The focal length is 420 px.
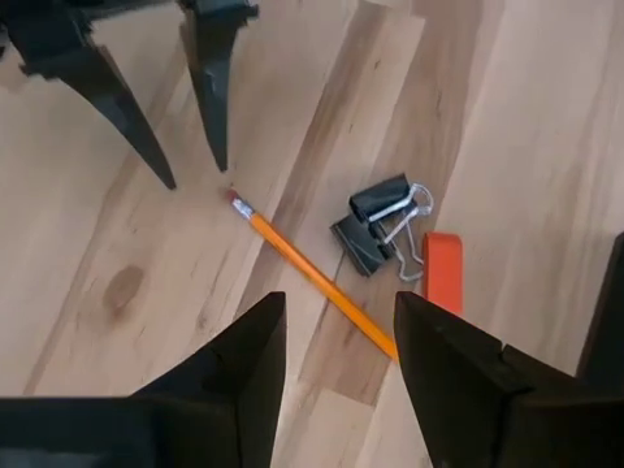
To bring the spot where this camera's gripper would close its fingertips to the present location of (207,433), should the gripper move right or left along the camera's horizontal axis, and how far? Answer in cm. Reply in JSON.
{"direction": "left", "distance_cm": 2.1}

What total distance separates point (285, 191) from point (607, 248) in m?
0.18

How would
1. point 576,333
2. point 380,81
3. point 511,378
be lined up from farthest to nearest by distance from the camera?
1. point 380,81
2. point 576,333
3. point 511,378

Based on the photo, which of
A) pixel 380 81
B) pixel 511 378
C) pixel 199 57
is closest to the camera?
pixel 511 378

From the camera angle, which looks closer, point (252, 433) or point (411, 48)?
point (252, 433)

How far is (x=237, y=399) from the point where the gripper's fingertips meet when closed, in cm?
5.5

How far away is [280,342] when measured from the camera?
90 millimetres

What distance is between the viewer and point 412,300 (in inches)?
3.90

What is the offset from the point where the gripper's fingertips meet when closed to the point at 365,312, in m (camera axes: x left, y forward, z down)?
(-0.020, 0.124, 0.024)

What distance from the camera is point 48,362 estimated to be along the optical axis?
0.761 ft

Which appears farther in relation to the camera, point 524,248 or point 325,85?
point 325,85

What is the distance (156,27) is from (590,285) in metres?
0.31

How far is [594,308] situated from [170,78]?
28.3 cm

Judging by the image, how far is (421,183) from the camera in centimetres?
24.8

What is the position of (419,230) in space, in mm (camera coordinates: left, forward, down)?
(-61, 242, -2)

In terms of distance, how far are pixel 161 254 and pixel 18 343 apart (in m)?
0.09

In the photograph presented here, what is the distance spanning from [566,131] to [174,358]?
261 mm

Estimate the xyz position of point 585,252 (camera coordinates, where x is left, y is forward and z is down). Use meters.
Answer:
(-0.153, 0.237, 0.011)

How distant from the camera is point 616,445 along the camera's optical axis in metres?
0.04

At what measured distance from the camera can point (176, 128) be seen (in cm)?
26.0

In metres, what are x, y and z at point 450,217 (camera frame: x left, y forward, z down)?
(-0.079, 0.243, -0.009)

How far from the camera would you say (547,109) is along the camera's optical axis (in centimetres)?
25.6

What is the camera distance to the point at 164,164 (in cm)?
19.3

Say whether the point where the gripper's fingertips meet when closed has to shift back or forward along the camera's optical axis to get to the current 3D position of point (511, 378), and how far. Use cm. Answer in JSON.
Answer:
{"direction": "back", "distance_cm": 4.6}

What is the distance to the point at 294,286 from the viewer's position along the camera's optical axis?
9.35 inches

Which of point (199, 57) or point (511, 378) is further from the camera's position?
point (199, 57)

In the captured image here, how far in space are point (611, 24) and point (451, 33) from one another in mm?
100
